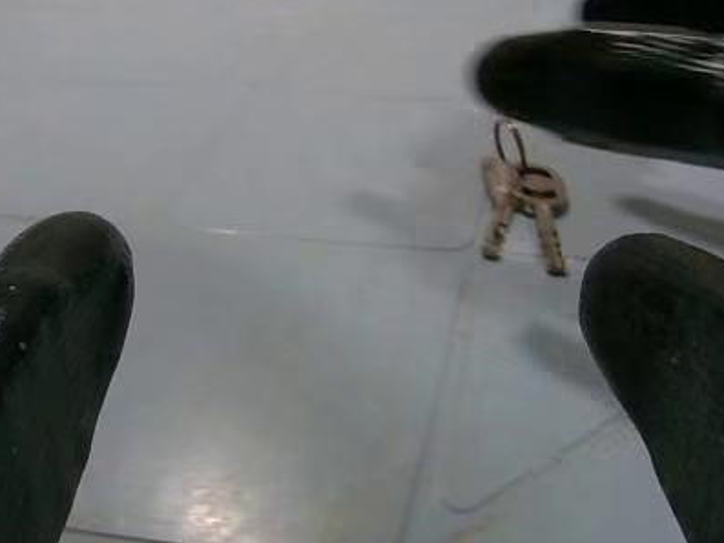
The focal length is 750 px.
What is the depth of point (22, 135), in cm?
30.7
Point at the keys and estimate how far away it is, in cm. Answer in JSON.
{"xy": [522, 204], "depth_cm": 24.1}
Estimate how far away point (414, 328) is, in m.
0.197
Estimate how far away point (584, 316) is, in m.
0.105
